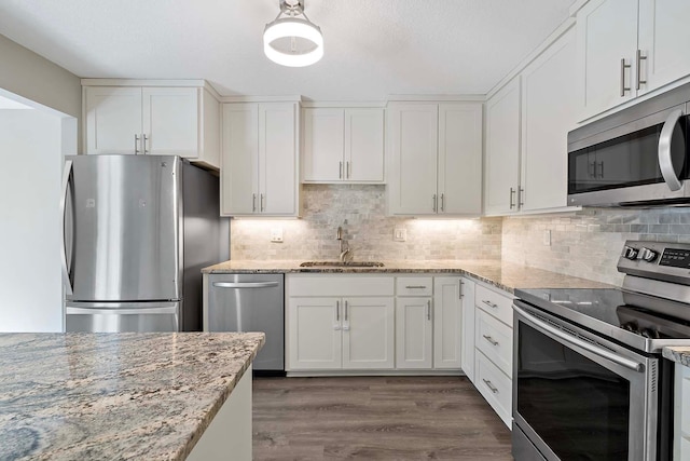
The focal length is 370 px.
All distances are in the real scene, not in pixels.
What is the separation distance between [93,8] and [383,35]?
152 cm

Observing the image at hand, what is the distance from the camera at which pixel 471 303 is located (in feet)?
8.98

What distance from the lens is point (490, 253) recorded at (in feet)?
11.4

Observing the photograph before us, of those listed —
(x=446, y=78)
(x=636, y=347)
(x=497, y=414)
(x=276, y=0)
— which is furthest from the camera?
(x=446, y=78)

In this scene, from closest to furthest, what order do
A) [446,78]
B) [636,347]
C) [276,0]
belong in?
1. [636,347]
2. [276,0]
3. [446,78]

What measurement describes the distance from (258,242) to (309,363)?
4.07ft

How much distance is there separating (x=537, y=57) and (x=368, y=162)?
1494 millimetres

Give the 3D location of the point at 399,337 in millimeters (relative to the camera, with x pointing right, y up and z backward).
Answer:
(437, -856, -2945)

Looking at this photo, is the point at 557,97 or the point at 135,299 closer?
the point at 557,97

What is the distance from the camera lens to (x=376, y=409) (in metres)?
2.46

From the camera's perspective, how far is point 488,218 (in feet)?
11.4

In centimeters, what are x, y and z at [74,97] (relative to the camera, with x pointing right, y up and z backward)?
(-203, 99, -275)

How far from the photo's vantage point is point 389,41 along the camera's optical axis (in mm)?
2178

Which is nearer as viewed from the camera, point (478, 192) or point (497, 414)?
point (497, 414)

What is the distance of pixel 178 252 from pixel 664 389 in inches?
104

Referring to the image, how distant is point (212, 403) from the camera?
0.72 metres

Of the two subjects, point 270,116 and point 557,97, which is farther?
point 270,116

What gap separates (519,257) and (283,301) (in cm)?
201

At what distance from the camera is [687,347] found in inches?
41.0

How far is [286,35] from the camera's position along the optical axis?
63.6 inches

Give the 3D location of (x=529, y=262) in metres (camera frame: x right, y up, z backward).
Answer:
(1.47, -0.26, -2.92)

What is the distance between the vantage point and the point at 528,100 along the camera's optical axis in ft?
7.84

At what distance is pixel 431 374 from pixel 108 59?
3.30 meters
